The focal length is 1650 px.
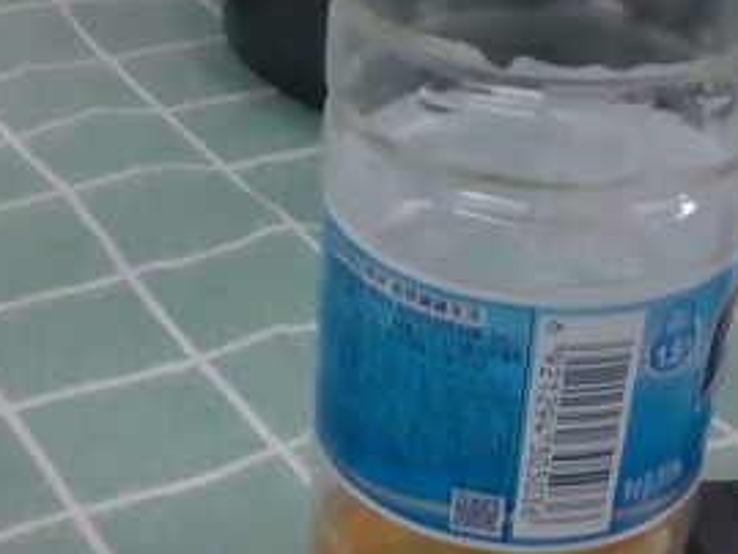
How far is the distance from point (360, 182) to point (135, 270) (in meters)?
0.20

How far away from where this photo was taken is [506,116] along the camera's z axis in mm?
212

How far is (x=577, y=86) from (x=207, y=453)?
167mm

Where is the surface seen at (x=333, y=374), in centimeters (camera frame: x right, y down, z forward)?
(-0.5, 1.5, 24.7)

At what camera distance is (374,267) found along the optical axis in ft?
0.75

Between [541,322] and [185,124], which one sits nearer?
[541,322]

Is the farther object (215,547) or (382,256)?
(215,547)

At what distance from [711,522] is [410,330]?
108 millimetres

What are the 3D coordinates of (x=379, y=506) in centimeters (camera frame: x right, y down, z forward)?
(0.2, 3.4, 24.7)

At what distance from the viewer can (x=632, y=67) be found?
211mm

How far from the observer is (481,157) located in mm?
215

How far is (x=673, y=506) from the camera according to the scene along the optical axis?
0.826 feet

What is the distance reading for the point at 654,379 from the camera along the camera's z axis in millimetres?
231

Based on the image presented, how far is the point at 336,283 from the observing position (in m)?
0.24

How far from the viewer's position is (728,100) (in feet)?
0.71

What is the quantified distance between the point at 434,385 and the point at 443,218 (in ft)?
0.08

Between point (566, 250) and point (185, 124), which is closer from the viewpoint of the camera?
point (566, 250)

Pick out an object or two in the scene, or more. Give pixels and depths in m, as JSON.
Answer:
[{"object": "blue-capped bottle", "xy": [541, 259], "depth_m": 0.219}]
